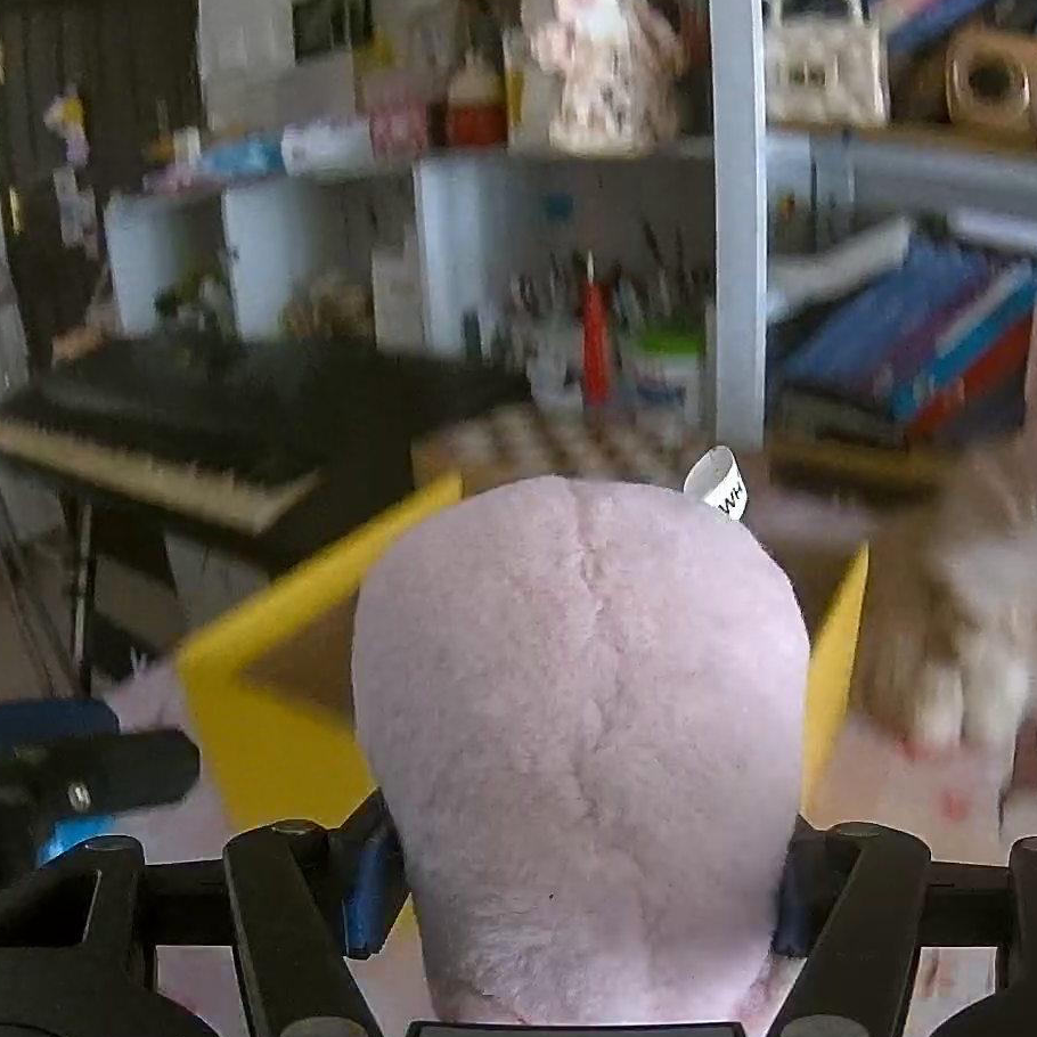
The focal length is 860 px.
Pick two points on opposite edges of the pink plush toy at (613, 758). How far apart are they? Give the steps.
Physical span ≈ 5.6 cm
Edge pixels: (362, 748), (800, 767)
Apparent span = √((800 - 362)² + (767 - 748)²) = 438 px
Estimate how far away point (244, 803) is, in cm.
34.8
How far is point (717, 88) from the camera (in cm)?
59.6
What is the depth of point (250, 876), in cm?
8.1
